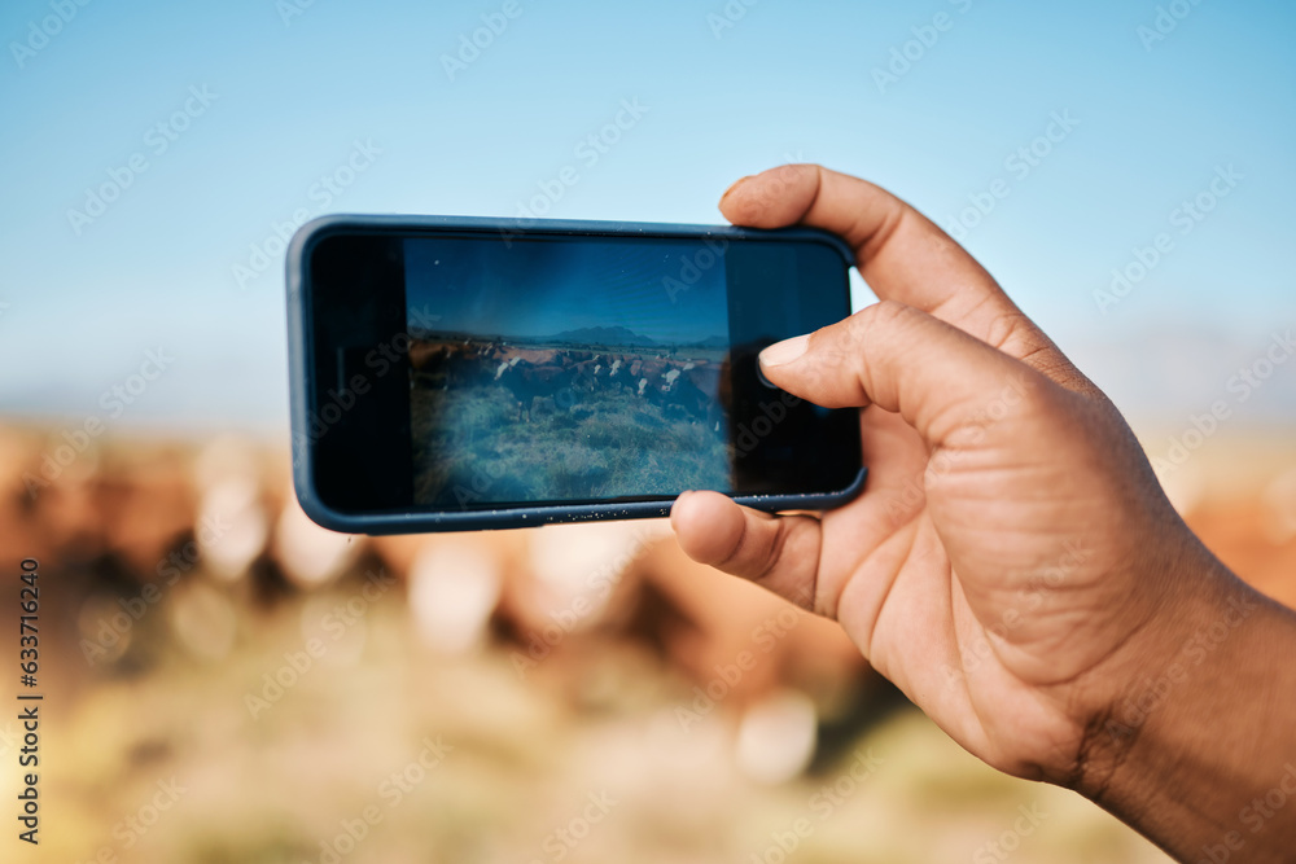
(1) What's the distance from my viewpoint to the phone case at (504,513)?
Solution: 19.5 cm
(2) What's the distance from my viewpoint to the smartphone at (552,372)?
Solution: 20.0 cm
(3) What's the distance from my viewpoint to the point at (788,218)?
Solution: 22.0 cm
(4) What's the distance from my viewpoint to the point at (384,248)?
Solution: 19.1 cm
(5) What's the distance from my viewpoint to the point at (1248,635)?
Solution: 18.3 cm
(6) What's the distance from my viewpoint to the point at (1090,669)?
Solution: 17.8 cm
